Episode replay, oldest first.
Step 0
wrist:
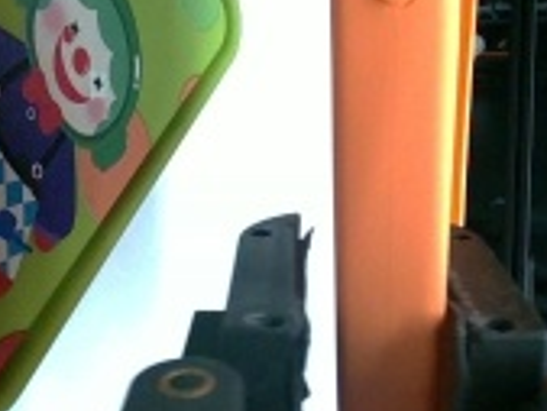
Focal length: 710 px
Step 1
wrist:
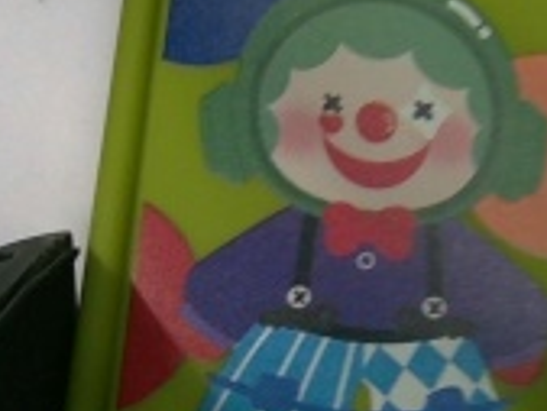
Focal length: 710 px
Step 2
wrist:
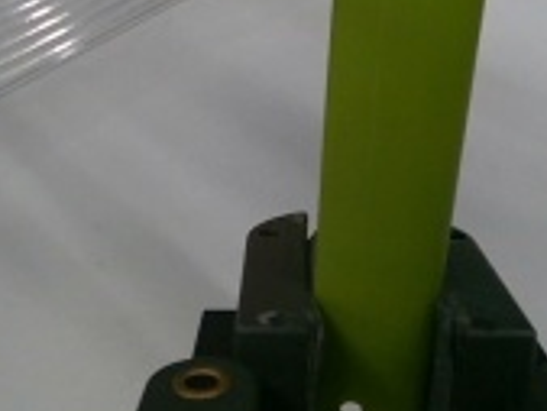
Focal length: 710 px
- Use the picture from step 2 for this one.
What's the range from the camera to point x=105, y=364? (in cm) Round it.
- It's roughly 19 centimetres from the lens.
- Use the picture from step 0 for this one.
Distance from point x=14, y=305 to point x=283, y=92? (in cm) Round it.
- approx 19 centimetres
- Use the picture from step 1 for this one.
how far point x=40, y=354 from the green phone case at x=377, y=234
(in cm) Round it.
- approx 4 centimetres
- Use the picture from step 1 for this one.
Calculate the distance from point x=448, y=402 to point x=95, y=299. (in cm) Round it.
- Approximately 5 centimetres.
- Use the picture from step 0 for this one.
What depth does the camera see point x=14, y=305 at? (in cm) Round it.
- Point x=14, y=305 sits about 13 centimetres away.
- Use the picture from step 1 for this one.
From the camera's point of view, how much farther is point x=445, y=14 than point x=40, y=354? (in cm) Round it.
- 3 centimetres.
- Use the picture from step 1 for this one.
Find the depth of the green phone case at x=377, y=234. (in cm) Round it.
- The depth is 9 centimetres.
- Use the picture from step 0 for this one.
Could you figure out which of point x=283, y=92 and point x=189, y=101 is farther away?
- The farther one is point x=283, y=92.
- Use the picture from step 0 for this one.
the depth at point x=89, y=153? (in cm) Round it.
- Estimated at 15 centimetres.
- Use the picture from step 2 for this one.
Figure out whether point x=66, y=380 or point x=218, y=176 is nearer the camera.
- The closer one is point x=66, y=380.
